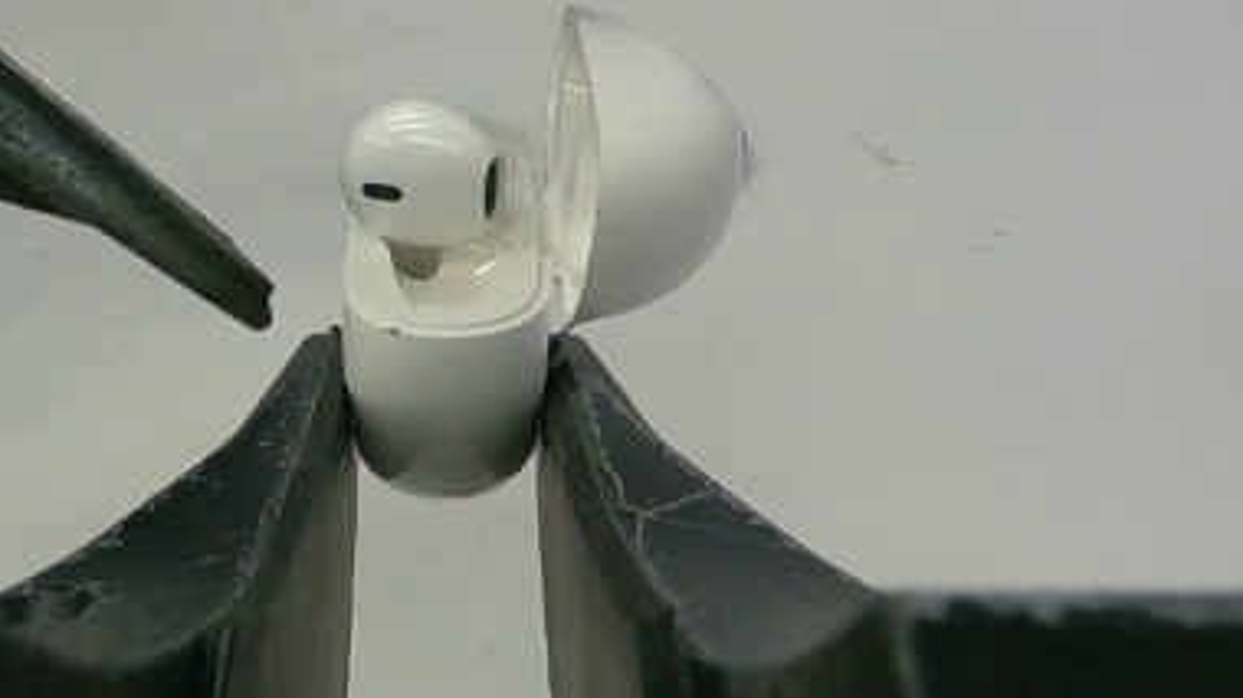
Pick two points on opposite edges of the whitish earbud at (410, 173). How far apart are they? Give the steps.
Real span ~ 1.6 cm
Opposite edges: (342, 173), (503, 173)
Apparent span = 503 - 342 = 161 px
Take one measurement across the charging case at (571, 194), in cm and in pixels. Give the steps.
Real span ~ 5.0 cm
Opposite edges: (354, 436), (690, 64)
Apparent span = sqrt((690 - 354)**2 + (436 - 64)**2) = 501 px
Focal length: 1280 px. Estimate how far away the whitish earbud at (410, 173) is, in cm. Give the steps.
Distance from the camera = focal length * real span / apparent span = 1280 * 1.6 / 161 = 12.7 cm
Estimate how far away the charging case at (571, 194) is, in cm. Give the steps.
Distance from the camera = focal length * real span / apparent span = 1280 * 5.0 / 501 = 12.8 cm
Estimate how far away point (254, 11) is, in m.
0.689
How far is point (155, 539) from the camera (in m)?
0.087
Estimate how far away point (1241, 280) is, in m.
0.539
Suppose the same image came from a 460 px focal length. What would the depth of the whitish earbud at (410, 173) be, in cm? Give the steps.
Distance from the camera = focal length * real span / apparent span = 460 * 1.6 / 161 = 4.6 cm
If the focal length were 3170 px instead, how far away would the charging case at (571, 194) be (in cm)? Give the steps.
Distance from the camera = focal length * real span / apparent span = 3170 * 5.0 / 501 = 31.6 cm
